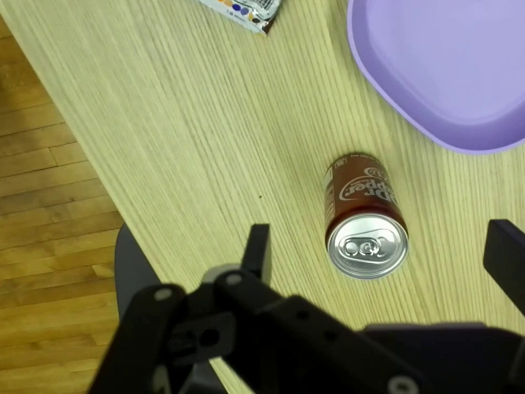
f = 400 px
Query: The can: how wide? Reply in plain English.
Result: The can measures 5.1 cm across.
Query: In this picture, how far from the camera is the shallow purple plate? Reply in plain English.
Result: The shallow purple plate appears at a camera distance of 30.8 cm.
Query: What's the distance from my viewpoint to the silver chip bag? Reply in plain English.
Result: In camera coordinates, the silver chip bag has a depth of 29.1 cm.
Query: Where along the depth axis is the can, counting from the camera? Reply in plain English.
Result: The estimated depth of the can from the camera is 26.6 cm.
